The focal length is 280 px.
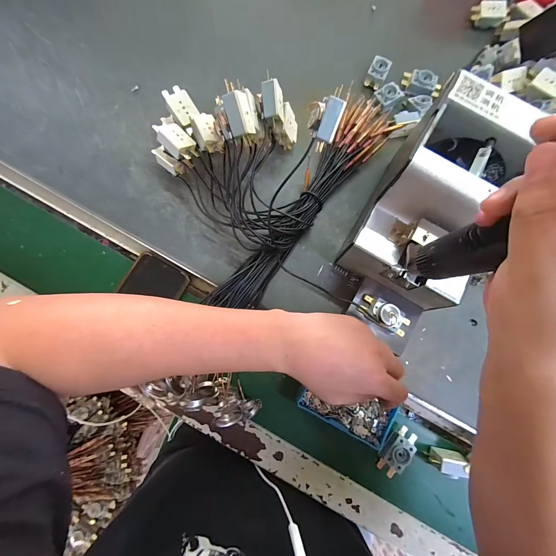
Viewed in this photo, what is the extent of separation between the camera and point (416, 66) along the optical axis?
1.468ft

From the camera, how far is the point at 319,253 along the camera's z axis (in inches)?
14.61

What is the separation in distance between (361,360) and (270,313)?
9.2 centimetres

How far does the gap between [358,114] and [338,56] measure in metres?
0.16

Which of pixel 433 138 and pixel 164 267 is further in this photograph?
pixel 164 267

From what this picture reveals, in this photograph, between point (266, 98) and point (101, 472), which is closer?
point (266, 98)

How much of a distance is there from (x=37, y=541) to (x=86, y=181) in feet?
1.24

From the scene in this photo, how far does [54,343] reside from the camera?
0.18m

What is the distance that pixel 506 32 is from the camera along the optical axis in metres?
0.43

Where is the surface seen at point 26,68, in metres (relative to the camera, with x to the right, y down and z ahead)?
(-0.368, -0.307, 0.406)

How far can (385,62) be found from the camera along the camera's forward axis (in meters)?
0.41

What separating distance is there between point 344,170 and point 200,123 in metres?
0.19

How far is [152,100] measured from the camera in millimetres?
406

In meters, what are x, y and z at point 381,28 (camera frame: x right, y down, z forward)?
(0.172, -0.415, 0.460)

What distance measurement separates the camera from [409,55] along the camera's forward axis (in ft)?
1.50

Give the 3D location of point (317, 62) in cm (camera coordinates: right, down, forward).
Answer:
(6.7, -36.1, 46.2)

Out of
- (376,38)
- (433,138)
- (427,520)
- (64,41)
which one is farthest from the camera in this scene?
(376,38)

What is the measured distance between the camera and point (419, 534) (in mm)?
336

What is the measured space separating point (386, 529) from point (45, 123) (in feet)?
2.27

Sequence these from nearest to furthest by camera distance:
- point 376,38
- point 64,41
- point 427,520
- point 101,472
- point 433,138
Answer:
1. point 433,138
2. point 427,520
3. point 64,41
4. point 376,38
5. point 101,472

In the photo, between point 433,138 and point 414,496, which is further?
point 414,496

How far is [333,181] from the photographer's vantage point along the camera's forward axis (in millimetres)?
370

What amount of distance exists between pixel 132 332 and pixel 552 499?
305 mm
